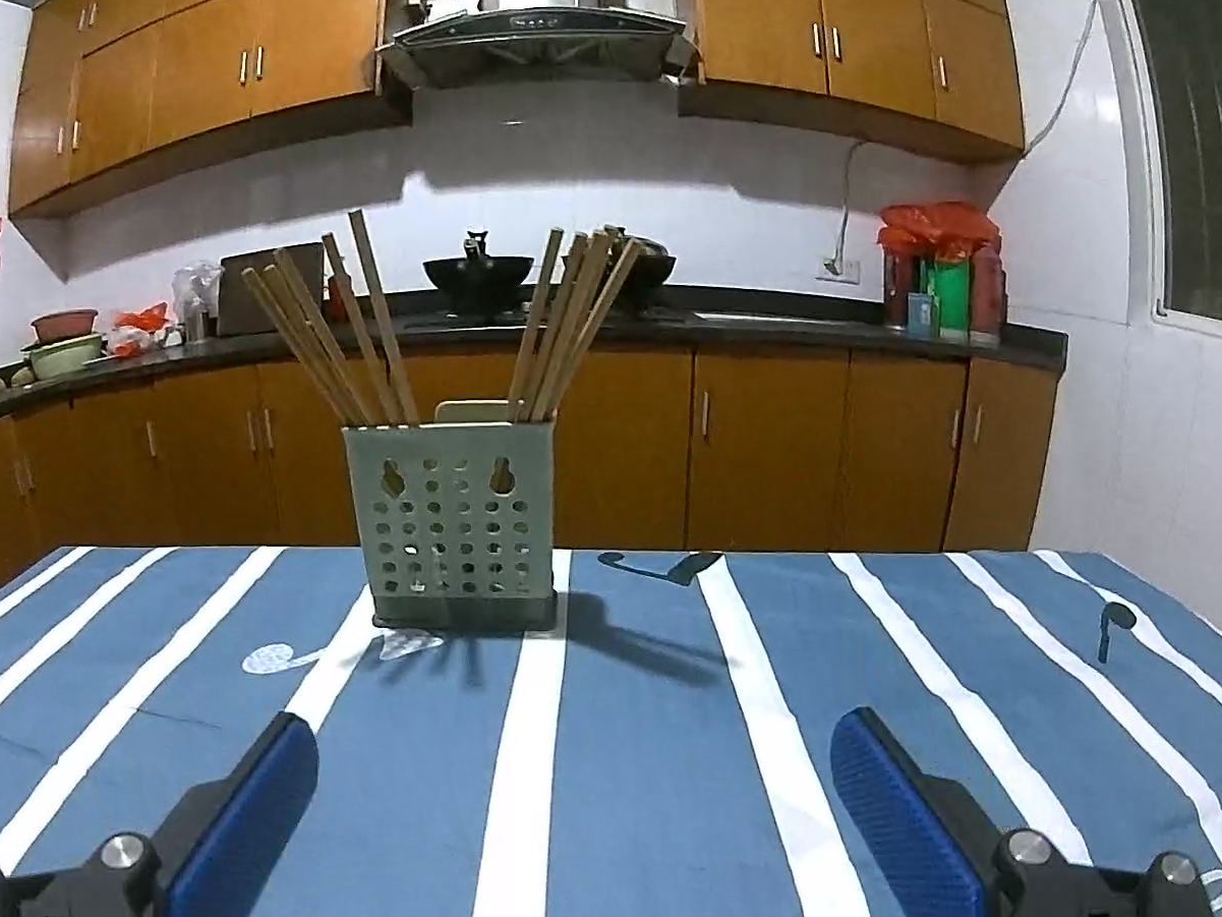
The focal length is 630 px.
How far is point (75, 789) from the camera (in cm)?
24.2
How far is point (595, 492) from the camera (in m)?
1.603
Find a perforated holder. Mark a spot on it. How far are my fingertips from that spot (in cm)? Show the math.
Where the fingertips would meet: pixel (581, 717), depth ≈ 12.9 cm
Perforated holder: pixel (453, 500), depth ≈ 38.5 cm
Forward = object depth - fingertip depth = 38.5 - 12.9 = 25.6 cm
Right of the fingertips ≈ -7.8 cm
Down from the fingertips ≈ -6.5 cm
Total distance = √(forward² + right² + down²) = √(25.6² + (-7.8)² + (-6.5)²) = 27.5 cm
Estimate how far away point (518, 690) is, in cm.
36.0
